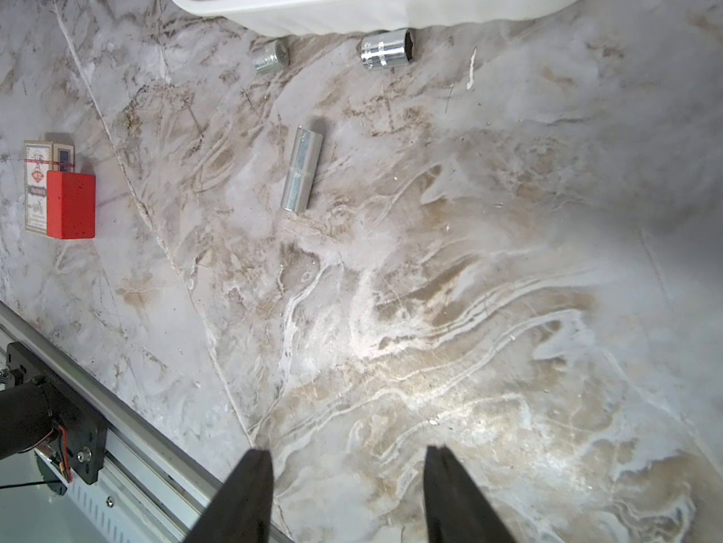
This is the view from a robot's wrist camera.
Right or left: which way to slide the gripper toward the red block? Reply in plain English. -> left
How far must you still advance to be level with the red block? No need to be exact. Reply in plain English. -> 278 mm.
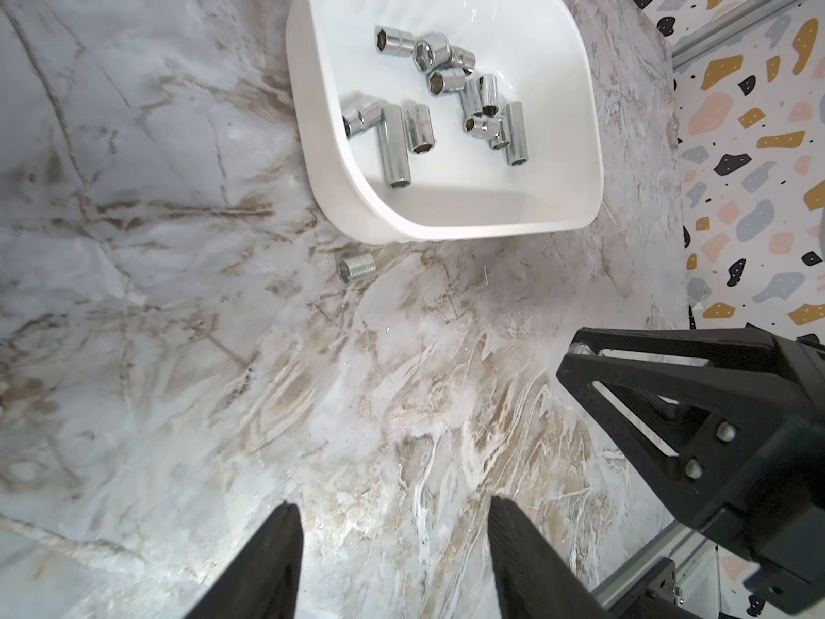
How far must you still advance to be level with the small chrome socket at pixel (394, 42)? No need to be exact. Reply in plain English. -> 229 mm.
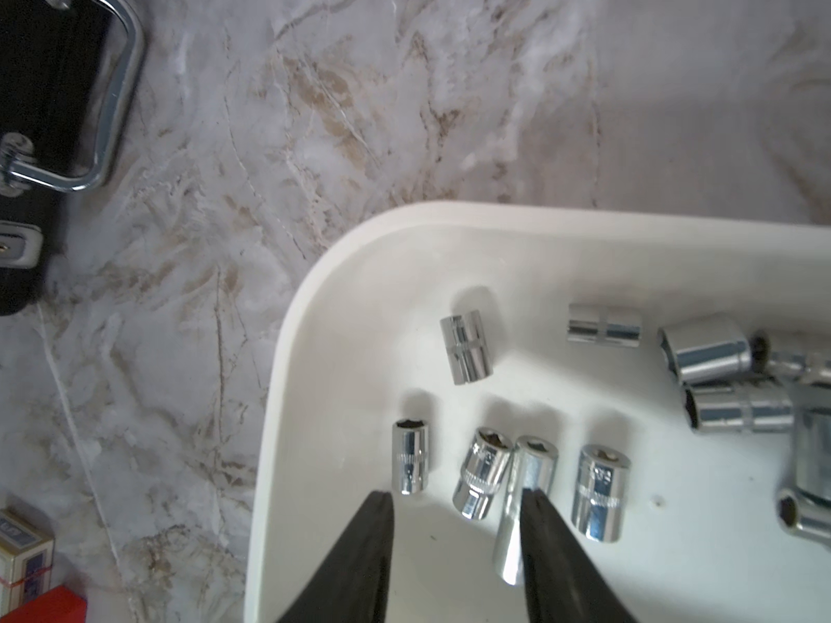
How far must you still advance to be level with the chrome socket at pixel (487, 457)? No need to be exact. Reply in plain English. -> 38 mm.
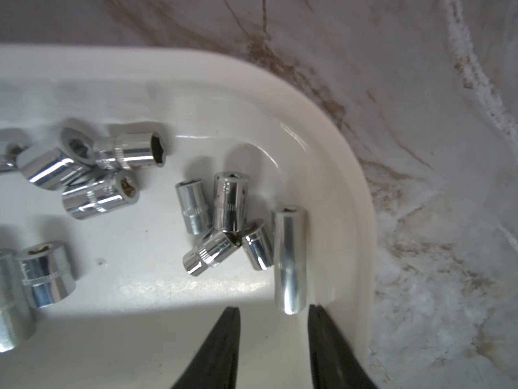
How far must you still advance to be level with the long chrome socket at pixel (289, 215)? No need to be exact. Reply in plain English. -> 32 mm.
